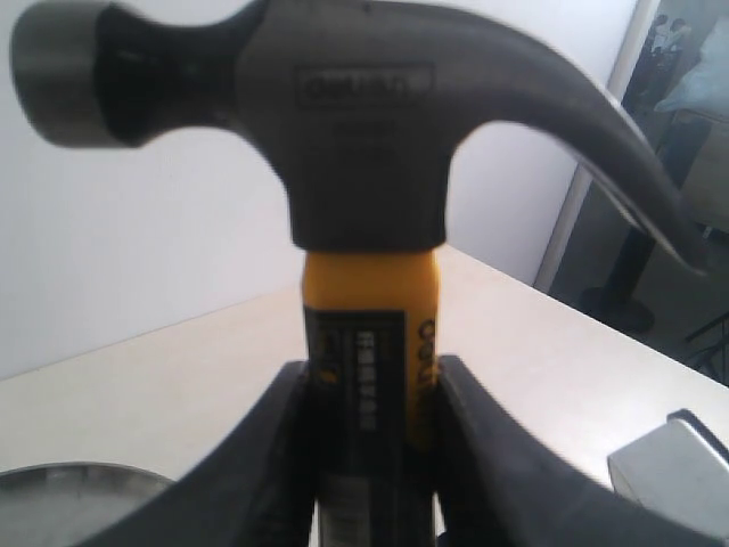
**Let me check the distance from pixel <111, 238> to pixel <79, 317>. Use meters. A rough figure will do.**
0.08

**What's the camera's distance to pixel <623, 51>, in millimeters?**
1073

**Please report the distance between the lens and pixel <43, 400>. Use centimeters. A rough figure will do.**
49

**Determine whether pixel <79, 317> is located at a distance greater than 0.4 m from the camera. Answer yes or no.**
Yes.

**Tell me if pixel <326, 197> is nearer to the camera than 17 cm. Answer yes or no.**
Yes.

